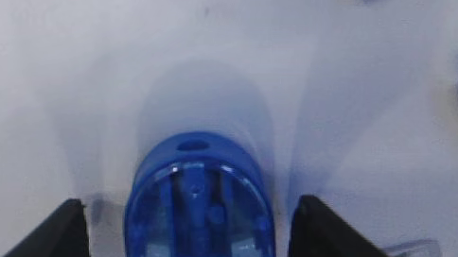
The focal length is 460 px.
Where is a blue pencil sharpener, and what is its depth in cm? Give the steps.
Pixel: (199, 220)
Edges: (125, 221), (270, 207)
Size in pixels = √((270 − 125)² + (221 − 207)²) = 146 px
Physical size ≈ 3.4 cm
Depth = focal length × physical size / size in pixels = 460 × 3.4 / 146 = 10.7 cm
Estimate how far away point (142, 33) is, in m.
0.115
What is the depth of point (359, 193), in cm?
12.5
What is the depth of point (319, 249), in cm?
9.7
